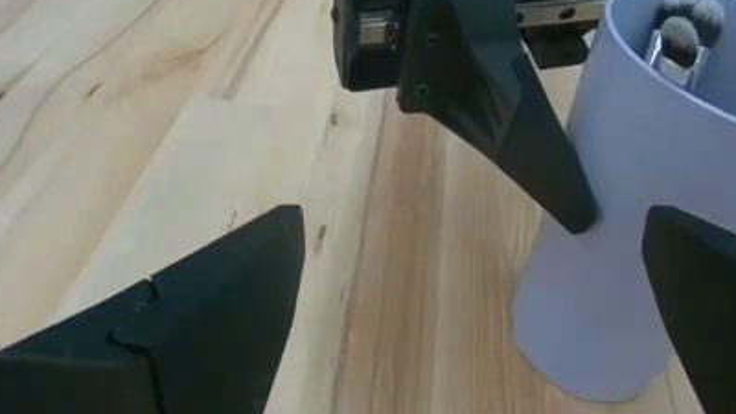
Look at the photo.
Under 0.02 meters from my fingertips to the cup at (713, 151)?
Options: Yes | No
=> No
